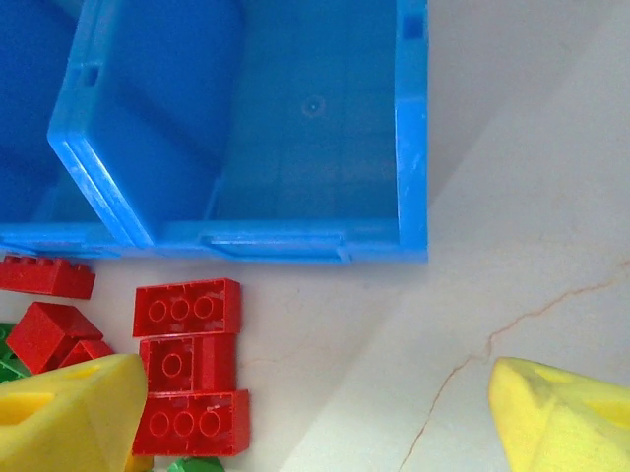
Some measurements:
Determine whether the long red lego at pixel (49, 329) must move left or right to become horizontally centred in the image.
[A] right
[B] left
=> [A]
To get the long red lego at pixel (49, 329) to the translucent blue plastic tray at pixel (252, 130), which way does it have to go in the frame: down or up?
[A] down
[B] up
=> [B]
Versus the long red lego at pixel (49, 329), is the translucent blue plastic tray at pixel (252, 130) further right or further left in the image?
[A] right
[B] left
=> [A]
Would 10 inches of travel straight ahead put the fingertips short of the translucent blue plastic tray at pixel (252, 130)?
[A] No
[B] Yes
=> [A]
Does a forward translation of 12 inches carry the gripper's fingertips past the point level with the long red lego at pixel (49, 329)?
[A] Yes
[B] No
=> [A]
